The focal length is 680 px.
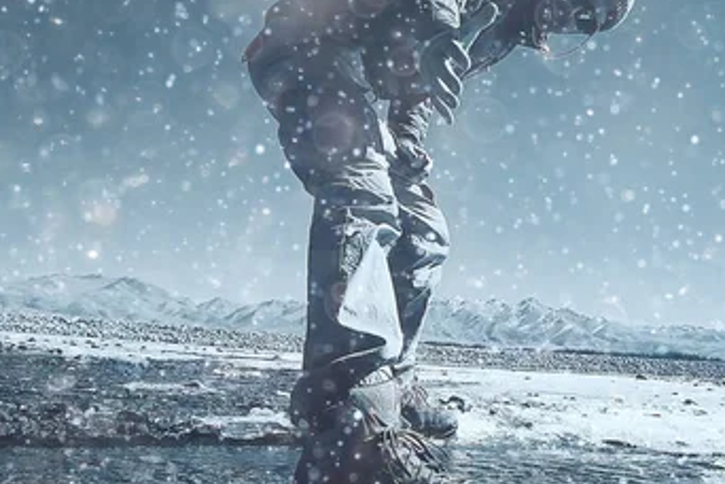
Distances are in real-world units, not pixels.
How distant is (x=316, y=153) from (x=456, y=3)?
108 cm

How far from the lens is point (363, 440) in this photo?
9.47ft

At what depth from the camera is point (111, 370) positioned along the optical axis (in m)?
10.8

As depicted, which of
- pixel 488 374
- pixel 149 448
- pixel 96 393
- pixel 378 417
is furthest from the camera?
pixel 488 374

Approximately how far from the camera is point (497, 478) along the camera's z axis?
3.85 meters

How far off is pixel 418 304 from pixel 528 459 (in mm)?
1479

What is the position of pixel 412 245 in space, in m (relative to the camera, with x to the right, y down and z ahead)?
(0.30, 0.01, 3.89)

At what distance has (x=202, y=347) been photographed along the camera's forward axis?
22660 mm

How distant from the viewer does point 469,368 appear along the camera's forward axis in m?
18.6

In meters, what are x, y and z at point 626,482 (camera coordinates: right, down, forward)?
(1.57, 1.42, 3.93)

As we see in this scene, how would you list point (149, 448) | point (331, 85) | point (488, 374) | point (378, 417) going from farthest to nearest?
point (488, 374)
point (149, 448)
point (331, 85)
point (378, 417)

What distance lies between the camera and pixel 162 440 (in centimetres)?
462

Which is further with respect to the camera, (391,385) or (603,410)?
(603,410)

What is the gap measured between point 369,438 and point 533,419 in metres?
4.12

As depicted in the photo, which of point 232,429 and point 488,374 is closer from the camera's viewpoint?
point 232,429

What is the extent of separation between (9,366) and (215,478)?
26.9ft

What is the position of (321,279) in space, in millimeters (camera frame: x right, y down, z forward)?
(-171, 161, 3133)

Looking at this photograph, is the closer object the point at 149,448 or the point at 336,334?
the point at 336,334

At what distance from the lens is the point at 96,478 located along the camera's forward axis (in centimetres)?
347

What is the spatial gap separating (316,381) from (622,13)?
3.06 m

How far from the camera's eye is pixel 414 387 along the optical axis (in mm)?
4318

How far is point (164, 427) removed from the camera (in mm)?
5014

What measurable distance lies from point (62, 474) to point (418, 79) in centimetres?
260
